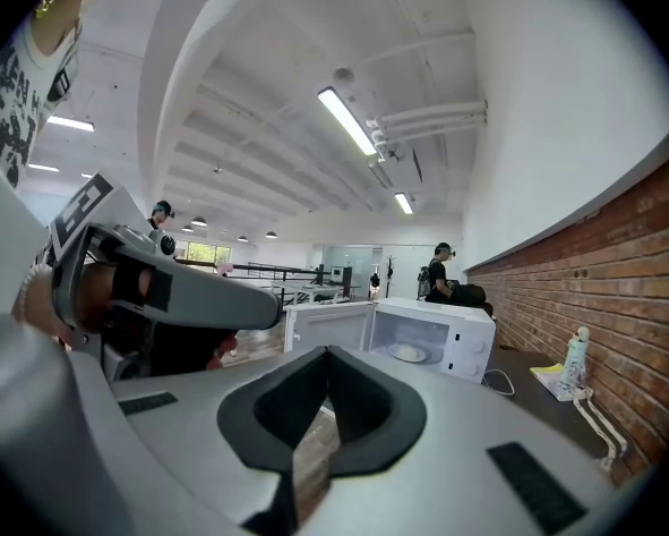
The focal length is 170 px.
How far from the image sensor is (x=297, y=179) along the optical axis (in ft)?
13.29

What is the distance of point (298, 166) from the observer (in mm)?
3734

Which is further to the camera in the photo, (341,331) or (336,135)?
(336,135)

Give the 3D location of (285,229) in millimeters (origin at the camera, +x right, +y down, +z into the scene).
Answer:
(-1746, -1382, 5885)

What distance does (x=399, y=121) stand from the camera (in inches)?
58.72

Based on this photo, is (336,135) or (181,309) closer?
(181,309)

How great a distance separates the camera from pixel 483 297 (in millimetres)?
1338

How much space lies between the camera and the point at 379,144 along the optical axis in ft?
6.04

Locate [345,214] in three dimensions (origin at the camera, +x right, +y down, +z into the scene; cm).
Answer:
(39.4, -182.2, 567.2)

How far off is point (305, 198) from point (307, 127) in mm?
2886

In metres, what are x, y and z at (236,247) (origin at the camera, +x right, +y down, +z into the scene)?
(-3.375, -0.689, 5.317)

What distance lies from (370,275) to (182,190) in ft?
21.73

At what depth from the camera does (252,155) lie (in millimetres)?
3034

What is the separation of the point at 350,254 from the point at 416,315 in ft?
16.19

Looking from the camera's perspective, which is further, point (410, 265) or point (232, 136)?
point (410, 265)

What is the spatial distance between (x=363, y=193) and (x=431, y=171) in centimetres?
210.2

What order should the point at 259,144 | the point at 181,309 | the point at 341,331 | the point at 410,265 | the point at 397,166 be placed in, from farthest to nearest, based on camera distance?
the point at 410,265 > the point at 259,144 > the point at 397,166 > the point at 341,331 > the point at 181,309

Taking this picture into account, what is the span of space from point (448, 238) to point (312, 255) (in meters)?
4.09

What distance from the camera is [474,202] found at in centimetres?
232.5

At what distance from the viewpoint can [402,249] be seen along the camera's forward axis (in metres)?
5.01

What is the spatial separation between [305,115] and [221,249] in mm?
4914

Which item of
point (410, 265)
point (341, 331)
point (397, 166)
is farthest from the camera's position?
point (410, 265)

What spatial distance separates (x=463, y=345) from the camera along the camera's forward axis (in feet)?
1.44
